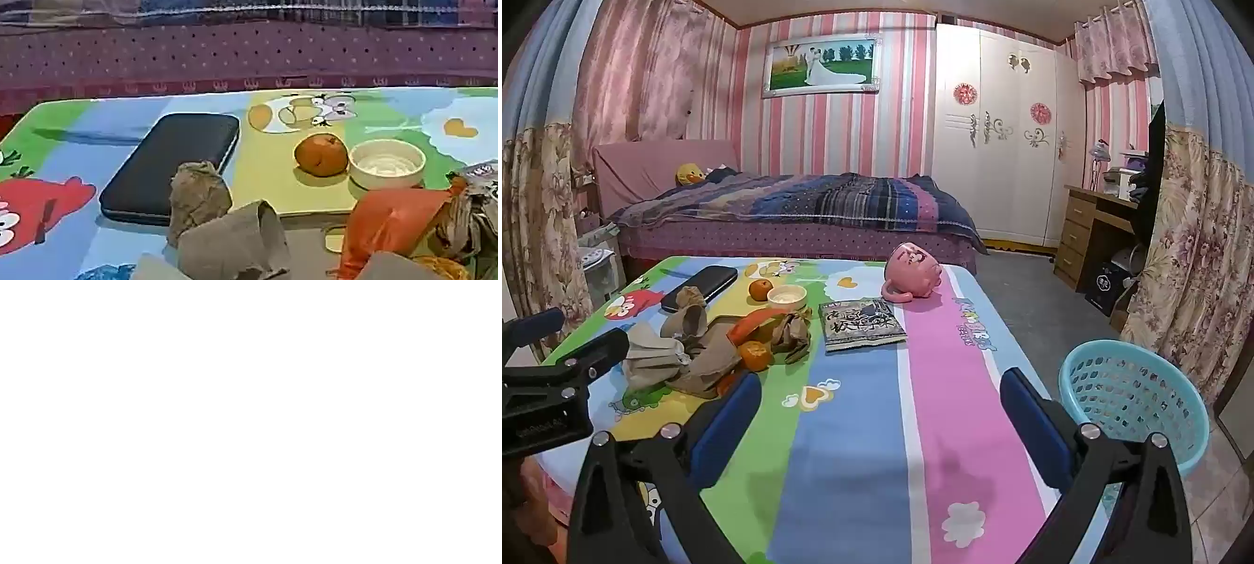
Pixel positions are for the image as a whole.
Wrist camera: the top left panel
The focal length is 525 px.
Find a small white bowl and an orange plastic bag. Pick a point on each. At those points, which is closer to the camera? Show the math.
Small white bowl: at (386, 163), depth ≈ 42.7 cm
Orange plastic bag: at (391, 223), depth ≈ 29.8 cm
Compare the depths: 29.8 < 42.7
Answer: orange plastic bag
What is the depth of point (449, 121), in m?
0.508
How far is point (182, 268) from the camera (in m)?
0.282
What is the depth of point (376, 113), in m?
0.517
